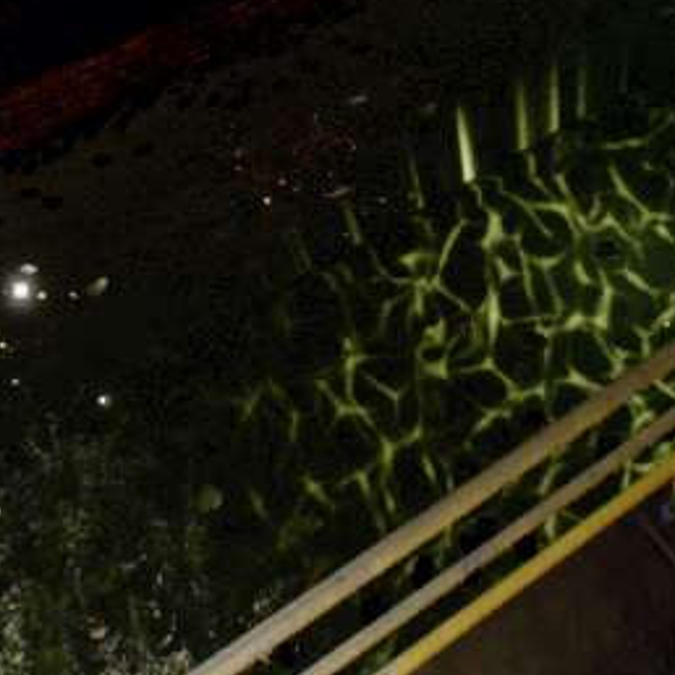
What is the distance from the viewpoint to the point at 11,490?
28.7 feet

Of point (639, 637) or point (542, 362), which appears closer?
point (639, 637)

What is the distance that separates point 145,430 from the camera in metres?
8.84

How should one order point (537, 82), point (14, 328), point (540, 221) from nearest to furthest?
point (14, 328)
point (537, 82)
point (540, 221)

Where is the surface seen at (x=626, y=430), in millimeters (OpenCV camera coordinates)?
(2854, 862, 8148)

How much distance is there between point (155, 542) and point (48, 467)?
4.18ft

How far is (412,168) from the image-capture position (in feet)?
27.9

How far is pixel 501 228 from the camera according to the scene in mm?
9140

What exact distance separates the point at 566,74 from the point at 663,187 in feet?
5.93

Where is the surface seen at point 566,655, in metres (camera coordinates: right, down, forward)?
(0.72, 0.95, 2.71)

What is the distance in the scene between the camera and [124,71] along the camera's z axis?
616 centimetres

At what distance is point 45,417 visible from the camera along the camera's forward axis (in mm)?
8698

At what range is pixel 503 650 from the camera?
2.76 m

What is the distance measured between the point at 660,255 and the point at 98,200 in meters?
5.88

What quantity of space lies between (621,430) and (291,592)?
343cm

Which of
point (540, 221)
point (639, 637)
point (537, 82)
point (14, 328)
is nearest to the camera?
point (639, 637)

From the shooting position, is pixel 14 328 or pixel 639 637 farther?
pixel 14 328

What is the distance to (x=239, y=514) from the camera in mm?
8639

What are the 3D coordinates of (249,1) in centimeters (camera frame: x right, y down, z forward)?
(-65, -258, 616)

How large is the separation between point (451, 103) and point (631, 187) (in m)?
2.62

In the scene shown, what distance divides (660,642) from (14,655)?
23.6 feet

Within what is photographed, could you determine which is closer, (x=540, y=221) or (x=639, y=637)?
(x=639, y=637)

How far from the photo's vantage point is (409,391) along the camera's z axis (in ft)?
28.9
